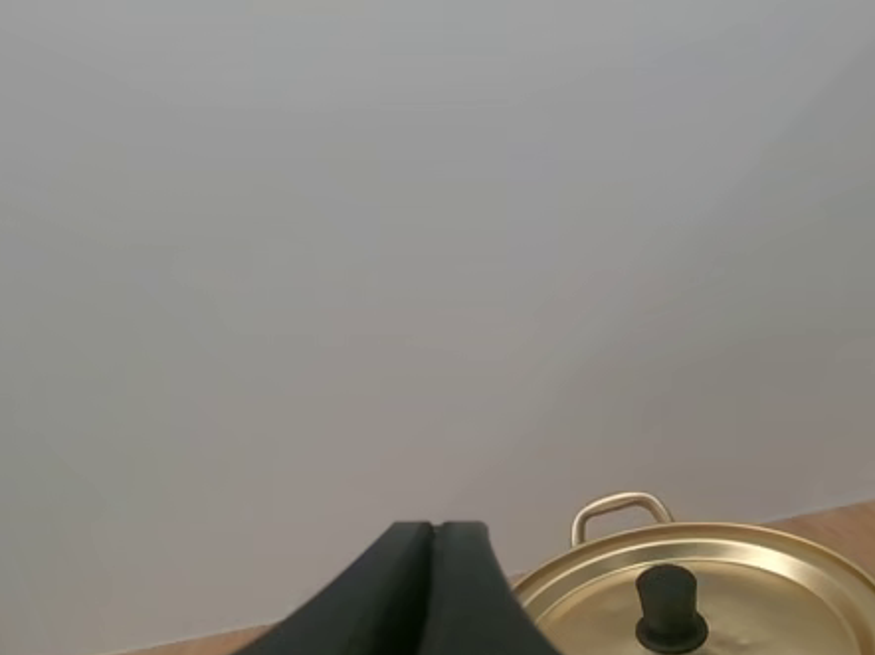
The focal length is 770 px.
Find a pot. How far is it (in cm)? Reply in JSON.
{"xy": [741, 636], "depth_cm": 29.8}
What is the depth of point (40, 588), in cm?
50.3
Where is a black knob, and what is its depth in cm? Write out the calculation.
Position in the image: (672, 626)
Edge pixels: (672, 564), (672, 654)
Size in the image = 654 − 564 = 90 px
Real size ≈ 3.3 cm
Distance from the camera = focal length × real size / size in the image = 770 × 3.3 / 90 = 28.2 cm
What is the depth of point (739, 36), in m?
0.440
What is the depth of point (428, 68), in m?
0.430
